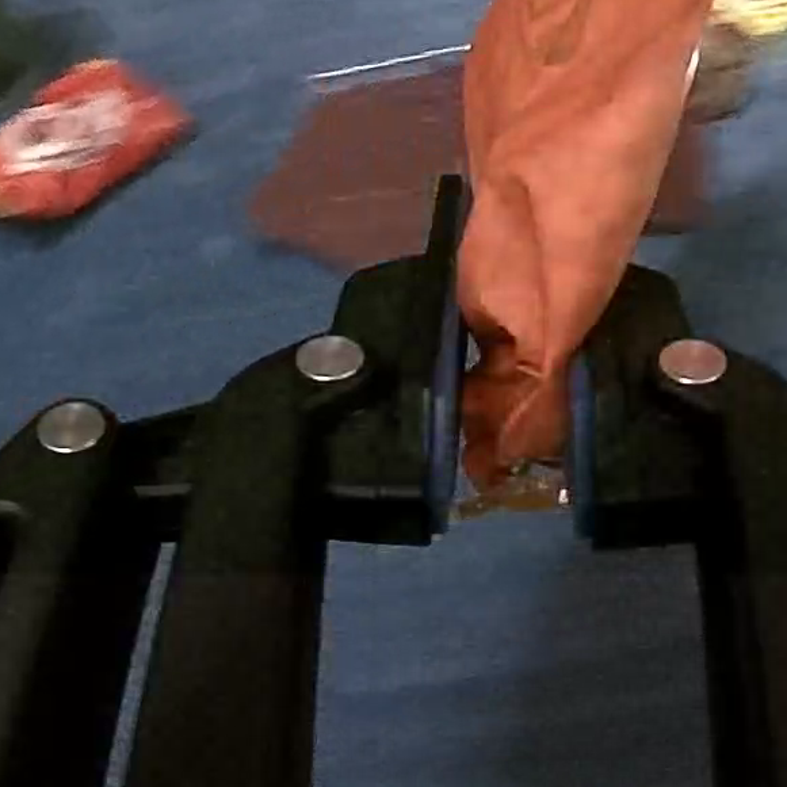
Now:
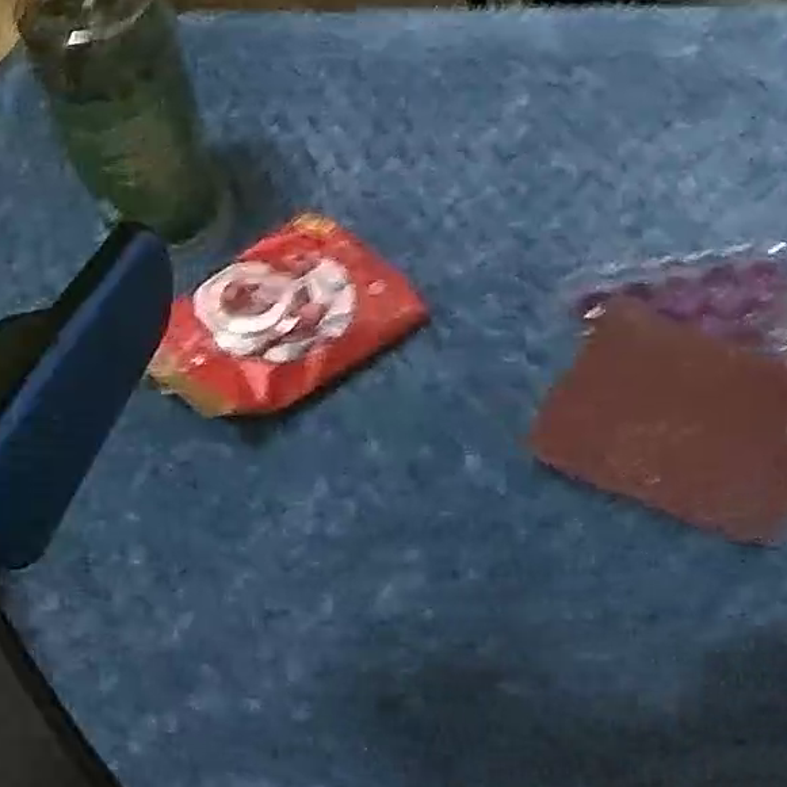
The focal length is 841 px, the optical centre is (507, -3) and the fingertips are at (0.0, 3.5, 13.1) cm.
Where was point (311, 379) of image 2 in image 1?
[93, 186]
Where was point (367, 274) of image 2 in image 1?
[141, 95]
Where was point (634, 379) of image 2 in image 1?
[344, 156]
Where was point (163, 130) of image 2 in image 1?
out of view
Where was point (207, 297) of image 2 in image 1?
[13, 133]
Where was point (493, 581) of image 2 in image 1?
[230, 339]
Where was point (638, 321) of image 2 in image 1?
[360, 112]
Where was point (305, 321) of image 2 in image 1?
[89, 140]
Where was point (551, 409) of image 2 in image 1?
[272, 187]
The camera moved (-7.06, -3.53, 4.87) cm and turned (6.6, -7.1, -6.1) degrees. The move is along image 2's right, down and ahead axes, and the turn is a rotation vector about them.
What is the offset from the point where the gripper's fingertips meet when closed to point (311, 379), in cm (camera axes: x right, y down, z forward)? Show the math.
In image 1: (93, 186)
Lens distortion: too large to triangulate
Depth ~ 25.4 cm
Right of the camera ~ -6.5 cm
Down from the camera ~ 12.8 cm
From the fingertips = (right, down, depth) - fingertips = (-6.5, 12.8, 25.4) - (0.0, 3.5, 13.1) = (-6.5, 9.3, 12.3) cm
If I closed now, would that point be between the fingertips? no
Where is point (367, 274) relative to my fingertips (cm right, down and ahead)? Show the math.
In image 1: (141, 95)
Lens distortion: too large to triangulate
Depth ~ 28.9 cm
Right of the camera ~ -5.1 cm
Down from the camera ~ 10.0 cm
From the fingertips = (right, down, depth) - fingertips = (-5.1, 10.0, 28.9) - (0.0, 3.5, 13.1) = (-5.1, 6.5, 15.8) cm
If I closed now, would that point be between the fingertips? no
